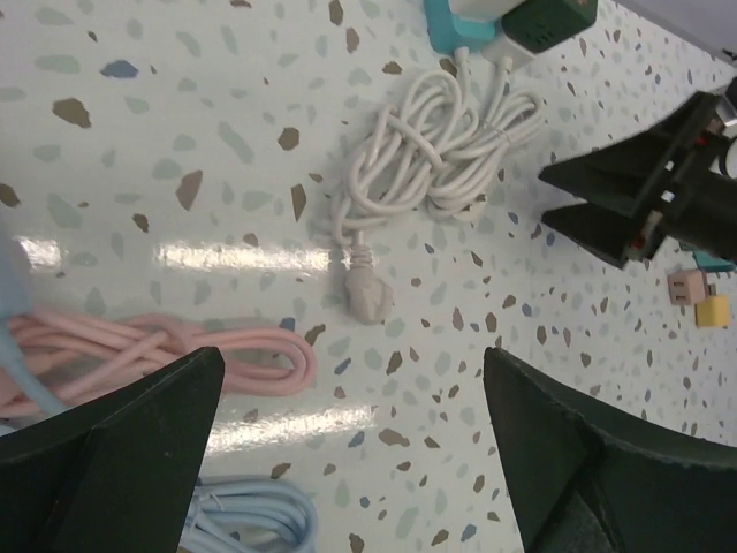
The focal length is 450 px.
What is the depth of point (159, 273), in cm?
27.6
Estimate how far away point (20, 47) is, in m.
0.244
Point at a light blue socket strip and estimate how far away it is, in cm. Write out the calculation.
Location: (451, 31)
Edges: (428, 28), (481, 21)
Apparent size = sqrt((481 - 428)^2 + (28 - 21)^2) = 53 px
Real size ≈ 4.4 cm
Distance = focal length * real size / apparent size = 450 * 4.4 / 53 = 37.4 cm
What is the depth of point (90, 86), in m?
0.260
